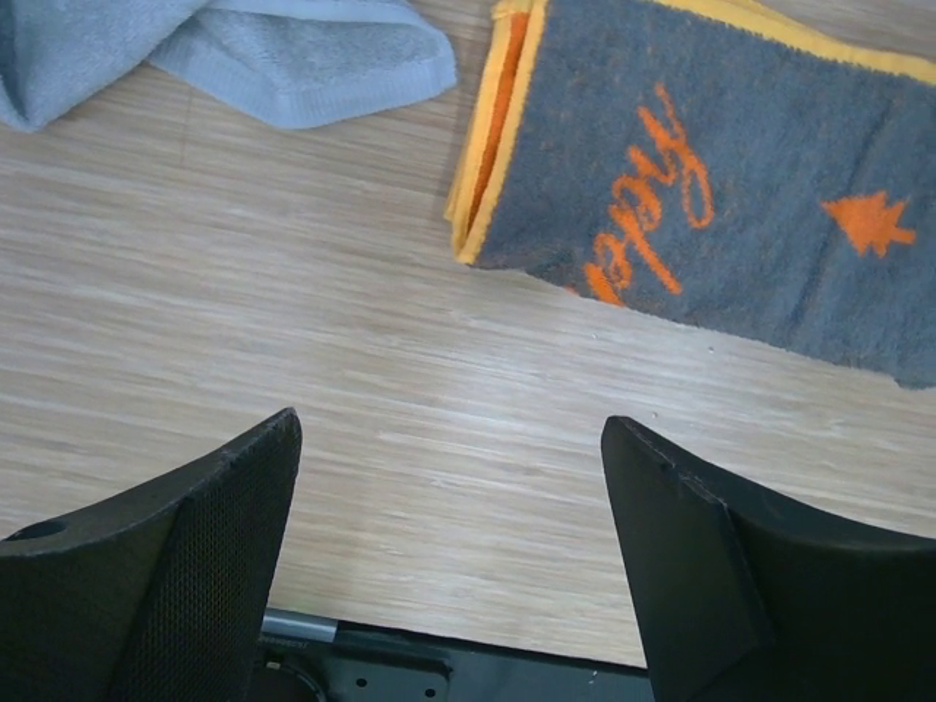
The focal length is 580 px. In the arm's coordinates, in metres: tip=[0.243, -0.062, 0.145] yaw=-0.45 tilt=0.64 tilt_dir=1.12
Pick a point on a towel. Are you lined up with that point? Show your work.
Towel: at (710, 164)
Spot straight below the gripper: (457, 325)
Error right in the image ~ 0.107 m
Error up in the image ~ 0.074 m
Image right, in the arm's axes = (cos(yaw), sin(yaw)) = (cos(-0.45), sin(-0.45)) = (0.900, -0.435)
Image up, in the arm's axes = (-sin(yaw), cos(yaw)) = (0.435, 0.900)
Move = error right * image right + error up * image up = 0.107 * (0.900, -0.435) + 0.074 * (0.435, 0.900) = (0.128, 0.020) m
Goal = tip + move = (0.243, -0.062) + (0.128, 0.020) = (0.371, -0.042) m
Distance to move = sqrt(0.128**2 + 0.020**2) = 0.130 m
Lined up (within 0.02 m)? 0.130 >= 0.02, so no
